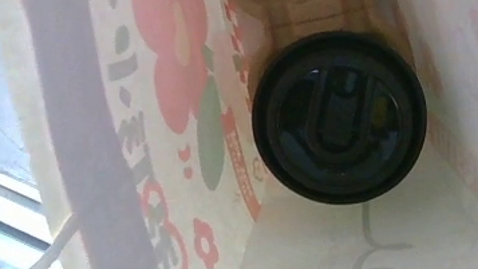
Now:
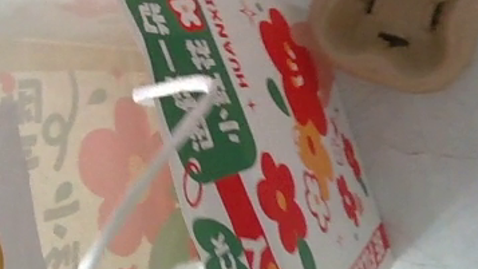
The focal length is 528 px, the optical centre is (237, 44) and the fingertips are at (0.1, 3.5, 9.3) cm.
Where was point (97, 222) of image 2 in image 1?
[154, 87]
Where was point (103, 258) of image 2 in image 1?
[164, 136]
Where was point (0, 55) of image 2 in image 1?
out of view
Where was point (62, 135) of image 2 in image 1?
out of view
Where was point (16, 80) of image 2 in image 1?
out of view
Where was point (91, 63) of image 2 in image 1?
out of view
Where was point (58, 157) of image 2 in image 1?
out of view
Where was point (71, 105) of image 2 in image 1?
out of view
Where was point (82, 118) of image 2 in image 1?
out of view
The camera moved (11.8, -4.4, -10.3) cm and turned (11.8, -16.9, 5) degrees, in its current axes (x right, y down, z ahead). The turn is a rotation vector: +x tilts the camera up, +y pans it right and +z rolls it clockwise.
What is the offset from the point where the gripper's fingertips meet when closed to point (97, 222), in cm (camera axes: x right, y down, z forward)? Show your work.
Same point in image 1: (154, 87)
Lens distortion: small
Without the rotation = (154, 87) rotated by (-11.8, 16.9, -5) degrees = (320, 201)
Shift in x = 320 - 97 = 223 px
Pixels from centre = 320 - 237 = 83 px
Depth = (focal length × move right - pixels from centre × move ahead) / shift = (528 × 11.8 - 83 × (-10.3)) / 223 = (6230.4 - (-854.9)) / 223 = 7085.3 / 223 = 31.8 cm
Right of the camera = (x - centre x) × depth / focal length = (97 - 237) × 31.8 / 528 = -8.4 cm
Down from the camera = (y - centre y) × depth / focal length = (222 - 44) × 31.8 / 528 = 10.7 cm
From the fingertips = (right, down, depth) - fingertips = (-8.4, 10.7, 31.8) - (0.1, 3.5, 9.3) = (-8.5, 7.2, 22.5) cm
If I closed now, would that point be between the fingertips? no
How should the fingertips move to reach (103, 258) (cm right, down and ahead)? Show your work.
Same point in image 1: (164, 136)
Lens distortion: small
Without the rotation = (164, 136) rotated by (-11.8, 16.9, -5) degrees = (336, 255)
Shift in x = 336 - 103 = 233 px
Pixels from centre = 336 - 237 = 99 px
Depth = (focal length × move right - pixels from centre × move ahead) / shift = (528 × 11.8 - 99 × (-10.3)) / 233 = (6230.4 - (-1019.7)) / 233 = 7250.1 / 233 = 31.1 cm
Right of the camera = (x - centre x) × depth / focal length = (103 - 237) × 31.1 / 528 = -7.9 cm
Down from the camera = (y - centre y) × depth / focal length = (258 - 44) × 31.1 / 528 = 12.6 cm
From the fingertips = (right, down, depth) - fingertips = (-7.9, 12.6, 31.1) - (0.1, 3.5, 9.3) = (-8.0, 9.1, 21.8) cm
If I closed now, would that point be between the fingertips? no
